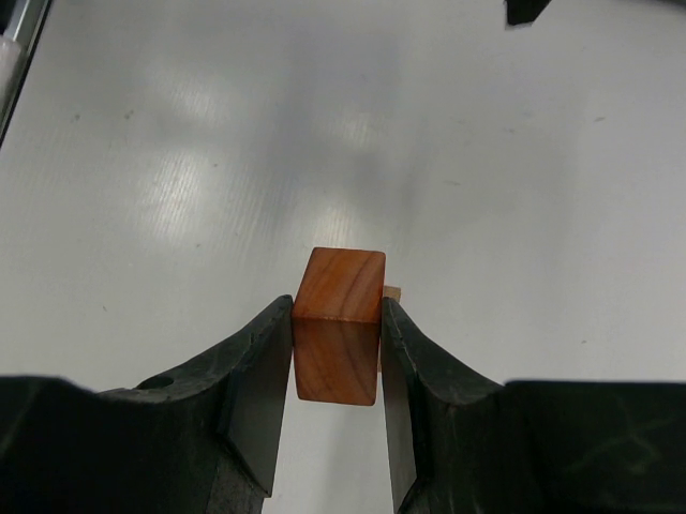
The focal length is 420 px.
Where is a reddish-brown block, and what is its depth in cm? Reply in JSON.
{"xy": [337, 311], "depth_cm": 13.8}
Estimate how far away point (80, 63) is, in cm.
35.5
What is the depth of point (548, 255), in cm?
42.1
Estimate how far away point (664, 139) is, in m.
0.463
